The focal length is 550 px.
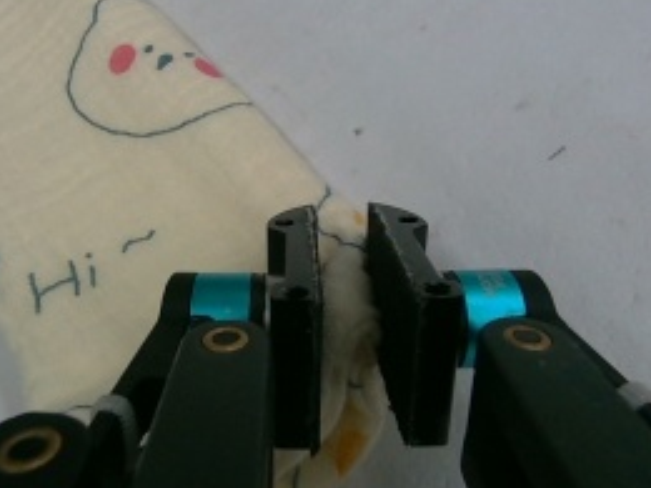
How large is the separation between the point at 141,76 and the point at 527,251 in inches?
3.94

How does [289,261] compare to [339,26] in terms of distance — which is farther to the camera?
[339,26]

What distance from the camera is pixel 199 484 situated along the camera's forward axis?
0.155 feet

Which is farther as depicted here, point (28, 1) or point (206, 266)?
point (28, 1)

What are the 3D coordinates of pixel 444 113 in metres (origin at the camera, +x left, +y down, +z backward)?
(-0.028, -0.031, -0.130)

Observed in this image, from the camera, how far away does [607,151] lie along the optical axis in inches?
4.73

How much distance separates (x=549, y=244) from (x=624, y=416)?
0.198ft

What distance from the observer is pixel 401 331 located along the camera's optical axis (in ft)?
0.261

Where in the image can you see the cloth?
(66, 131)

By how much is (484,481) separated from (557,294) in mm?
50

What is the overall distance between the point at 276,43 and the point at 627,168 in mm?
91

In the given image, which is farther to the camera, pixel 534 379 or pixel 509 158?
pixel 509 158

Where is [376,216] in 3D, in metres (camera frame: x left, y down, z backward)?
(-0.009, -0.005, -0.096)

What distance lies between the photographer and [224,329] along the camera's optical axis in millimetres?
69

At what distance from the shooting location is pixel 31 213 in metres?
0.120

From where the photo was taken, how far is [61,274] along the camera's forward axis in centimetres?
10.9

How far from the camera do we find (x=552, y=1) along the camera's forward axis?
13.9 cm

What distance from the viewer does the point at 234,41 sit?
0.492ft
